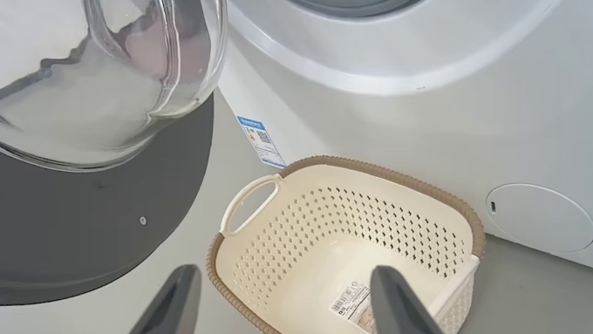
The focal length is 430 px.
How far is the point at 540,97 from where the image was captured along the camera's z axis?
0.38m

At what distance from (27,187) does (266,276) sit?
390 millimetres

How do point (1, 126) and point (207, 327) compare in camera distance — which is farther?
point (207, 327)

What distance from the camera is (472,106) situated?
17.13 inches

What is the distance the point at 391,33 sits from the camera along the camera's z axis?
46.5 centimetres

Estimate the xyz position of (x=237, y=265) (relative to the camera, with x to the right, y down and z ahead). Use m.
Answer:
(-0.081, 0.133, 0.567)

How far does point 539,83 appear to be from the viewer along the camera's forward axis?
376 millimetres

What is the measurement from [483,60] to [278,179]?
0.30 meters

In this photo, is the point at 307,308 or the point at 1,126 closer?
the point at 1,126

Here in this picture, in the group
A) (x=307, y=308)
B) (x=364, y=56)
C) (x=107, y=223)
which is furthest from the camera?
(x=307, y=308)

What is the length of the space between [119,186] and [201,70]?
0.379ft

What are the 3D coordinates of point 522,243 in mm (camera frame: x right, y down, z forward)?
(275, 94, 529)

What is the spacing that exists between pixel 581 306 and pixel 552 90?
0.27 meters

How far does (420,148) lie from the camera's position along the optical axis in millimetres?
523

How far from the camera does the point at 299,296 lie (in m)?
0.61

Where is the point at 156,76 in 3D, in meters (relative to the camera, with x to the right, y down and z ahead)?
(-0.100, -0.063, 0.314)

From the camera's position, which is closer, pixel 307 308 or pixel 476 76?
pixel 476 76

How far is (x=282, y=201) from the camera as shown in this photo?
2.011ft

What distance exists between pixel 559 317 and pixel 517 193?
15.7 cm

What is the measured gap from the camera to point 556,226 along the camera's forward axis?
1.547ft

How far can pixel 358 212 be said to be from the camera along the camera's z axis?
0.62 m

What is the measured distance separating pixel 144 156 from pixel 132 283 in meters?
0.49

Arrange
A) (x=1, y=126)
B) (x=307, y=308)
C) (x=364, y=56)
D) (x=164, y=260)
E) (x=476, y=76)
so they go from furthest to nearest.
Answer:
1. (x=164, y=260)
2. (x=307, y=308)
3. (x=364, y=56)
4. (x=476, y=76)
5. (x=1, y=126)
